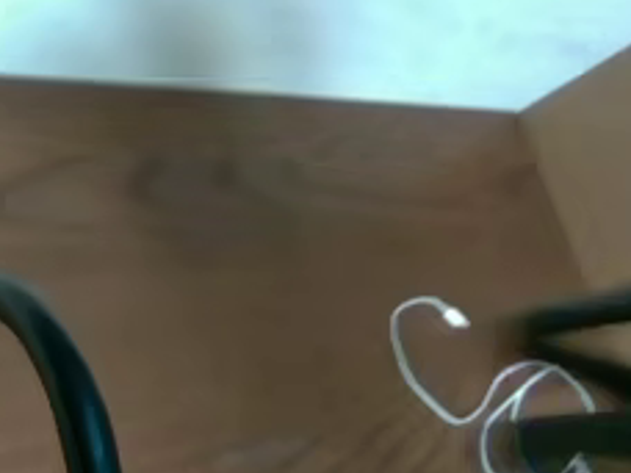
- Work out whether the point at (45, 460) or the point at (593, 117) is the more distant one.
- The point at (593, 117).
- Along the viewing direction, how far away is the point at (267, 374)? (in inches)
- Approximately 27.9 inches.
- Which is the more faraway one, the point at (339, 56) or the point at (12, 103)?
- The point at (339, 56).
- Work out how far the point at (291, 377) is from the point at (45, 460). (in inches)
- Approximately 9.0 inches.
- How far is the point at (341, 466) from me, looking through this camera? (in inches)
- Approximately 28.6 inches.
